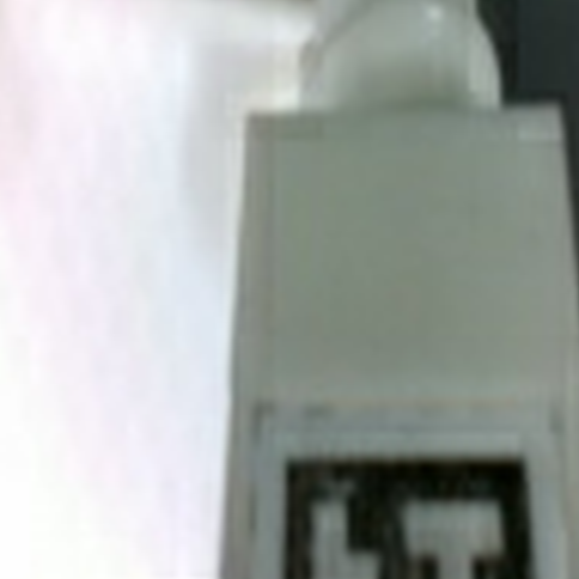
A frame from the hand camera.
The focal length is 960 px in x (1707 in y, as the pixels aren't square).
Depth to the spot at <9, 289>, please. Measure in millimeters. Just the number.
257
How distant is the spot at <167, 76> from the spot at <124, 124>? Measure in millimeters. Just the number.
13
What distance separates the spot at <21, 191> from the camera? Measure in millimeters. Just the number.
251
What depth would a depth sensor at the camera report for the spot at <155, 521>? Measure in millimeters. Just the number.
272
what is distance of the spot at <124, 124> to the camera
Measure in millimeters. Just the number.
249
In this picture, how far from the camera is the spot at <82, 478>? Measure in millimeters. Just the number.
269
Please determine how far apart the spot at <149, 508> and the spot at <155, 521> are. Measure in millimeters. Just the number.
3
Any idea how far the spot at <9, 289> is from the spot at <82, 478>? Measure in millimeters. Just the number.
36
